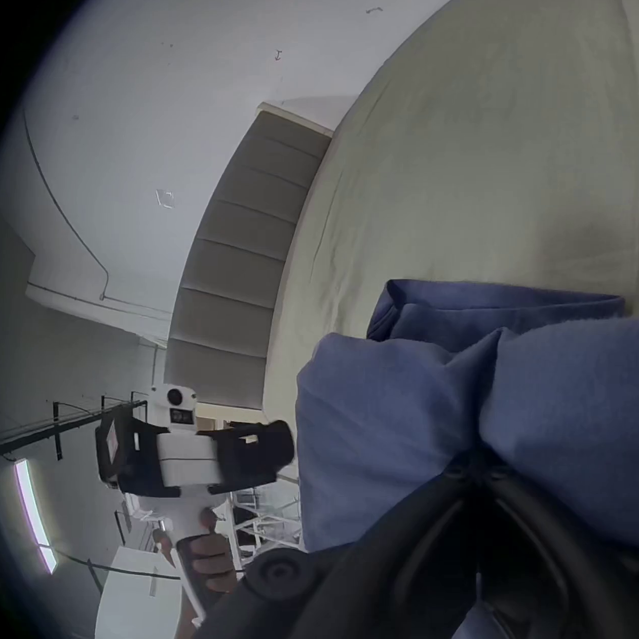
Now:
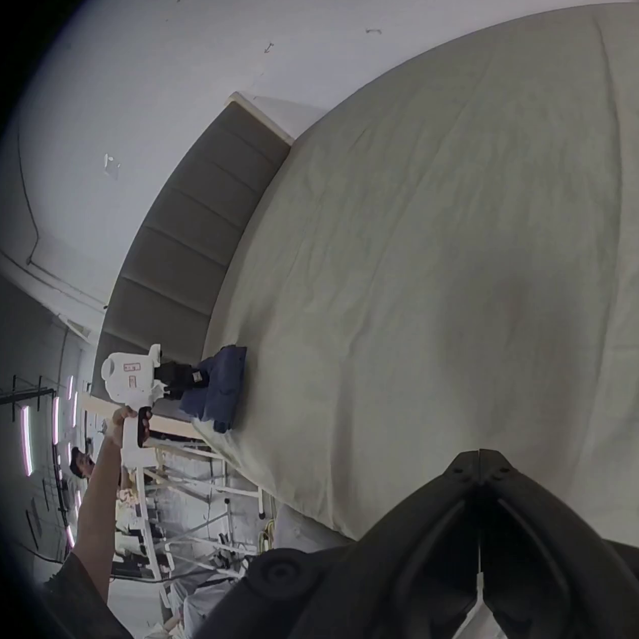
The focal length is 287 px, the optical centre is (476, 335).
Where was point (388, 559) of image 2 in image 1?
on the gripper
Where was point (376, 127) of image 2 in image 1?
[384, 95]
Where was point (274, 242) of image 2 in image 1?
[310, 228]
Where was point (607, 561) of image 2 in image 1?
on the gripper
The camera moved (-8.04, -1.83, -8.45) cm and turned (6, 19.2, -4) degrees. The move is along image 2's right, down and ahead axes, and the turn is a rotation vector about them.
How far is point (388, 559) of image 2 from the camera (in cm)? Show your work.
Same point in image 1: it moves with the camera, so can't triangulate
Depth by eye ≈ 4.9 cm
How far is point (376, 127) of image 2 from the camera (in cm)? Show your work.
Same point in image 1: (384, 95)
Lens distortion: too large to triangulate
Depth by eye ≈ 47.6 cm
